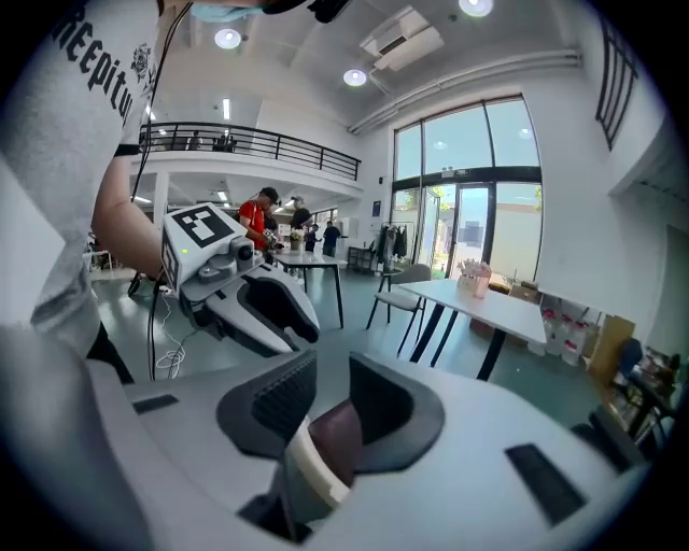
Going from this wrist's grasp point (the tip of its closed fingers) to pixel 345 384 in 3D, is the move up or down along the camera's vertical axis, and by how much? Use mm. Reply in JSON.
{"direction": "down", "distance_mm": 736}

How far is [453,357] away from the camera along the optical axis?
1.294 meters

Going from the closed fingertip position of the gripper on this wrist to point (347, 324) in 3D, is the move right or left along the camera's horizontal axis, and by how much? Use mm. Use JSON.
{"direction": "right", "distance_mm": 126}

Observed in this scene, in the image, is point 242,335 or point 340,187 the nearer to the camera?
point 242,335

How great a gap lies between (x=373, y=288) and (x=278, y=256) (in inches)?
86.84

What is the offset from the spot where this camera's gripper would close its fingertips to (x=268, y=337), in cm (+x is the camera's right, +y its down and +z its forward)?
(-5.0, 0.0, 1.8)

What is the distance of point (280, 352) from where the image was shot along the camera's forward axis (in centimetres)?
12.1

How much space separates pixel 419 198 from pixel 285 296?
4.554 metres

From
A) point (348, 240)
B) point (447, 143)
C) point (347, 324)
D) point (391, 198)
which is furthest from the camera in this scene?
point (348, 240)

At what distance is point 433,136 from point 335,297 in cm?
460.5

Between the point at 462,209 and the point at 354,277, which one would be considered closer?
the point at 462,209

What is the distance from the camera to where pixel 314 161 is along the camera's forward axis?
4108 millimetres

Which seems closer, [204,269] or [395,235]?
[204,269]

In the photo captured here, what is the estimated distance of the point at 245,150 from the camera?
3.089 metres

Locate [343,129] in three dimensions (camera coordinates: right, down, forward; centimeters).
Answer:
(21.8, -461.6, 415.5)

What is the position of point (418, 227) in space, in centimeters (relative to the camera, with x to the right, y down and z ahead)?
(207.1, -119.8, 381.1)

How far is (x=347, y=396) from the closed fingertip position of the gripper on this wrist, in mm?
1126

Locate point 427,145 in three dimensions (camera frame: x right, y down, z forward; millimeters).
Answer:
(2318, -3289, 3180)

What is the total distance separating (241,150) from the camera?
312.3 centimetres

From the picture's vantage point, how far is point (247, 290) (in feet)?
0.524

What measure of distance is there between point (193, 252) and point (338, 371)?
1.300 m

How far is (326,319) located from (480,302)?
5.265ft

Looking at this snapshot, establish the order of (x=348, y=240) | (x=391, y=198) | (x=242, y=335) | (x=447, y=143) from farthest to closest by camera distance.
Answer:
(x=348, y=240) > (x=391, y=198) > (x=447, y=143) > (x=242, y=335)

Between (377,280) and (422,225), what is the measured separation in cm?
184.2

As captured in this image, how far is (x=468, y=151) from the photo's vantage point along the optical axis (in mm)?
2409

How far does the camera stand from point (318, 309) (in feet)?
7.234

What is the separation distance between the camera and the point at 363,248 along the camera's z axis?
5.075 meters
